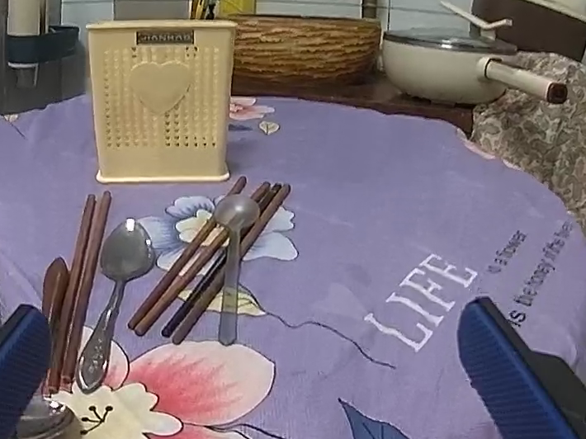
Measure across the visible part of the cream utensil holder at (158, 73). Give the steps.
Physical size ~ 12.9 cm
Edge pixels: (92, 101), (229, 101)
Size in the image = 229 - 92 = 137 px
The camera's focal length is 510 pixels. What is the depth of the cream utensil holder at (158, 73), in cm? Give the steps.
Depth = focal length * physical size / size in the image = 510 * 12.9 / 137 = 48.0 cm
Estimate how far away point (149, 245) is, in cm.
35.4
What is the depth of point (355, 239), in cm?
36.7
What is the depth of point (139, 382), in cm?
22.3
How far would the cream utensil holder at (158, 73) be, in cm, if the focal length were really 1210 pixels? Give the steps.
Depth = focal length * physical size / size in the image = 1210 * 12.9 / 137 = 113.9 cm
